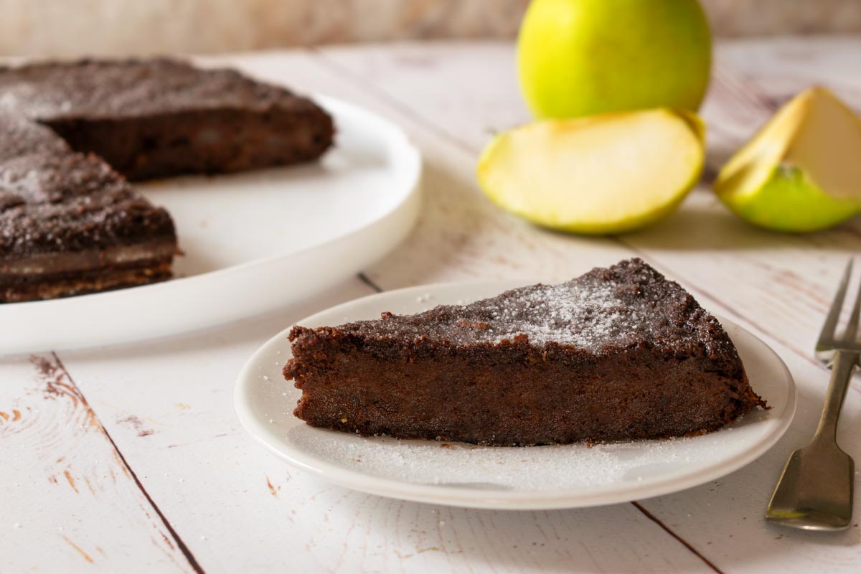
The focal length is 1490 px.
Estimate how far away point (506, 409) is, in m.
0.396
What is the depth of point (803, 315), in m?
0.494
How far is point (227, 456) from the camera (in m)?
0.404
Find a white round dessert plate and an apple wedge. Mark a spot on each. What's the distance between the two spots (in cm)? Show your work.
White round dessert plate: pixel (502, 463), depth ≈ 38.2 cm
Apple wedge: pixel (595, 168), depth ≈ 54.1 cm
Gap in the image plane ≈ 9.8 cm
Depth gap = 54.1 - 38.2 = 15.9 cm
Distance = sqrt(gap in the image plane^2 + depth gap^2) = sqrt(9.8^2 + 15.9^2) = 18.7 cm
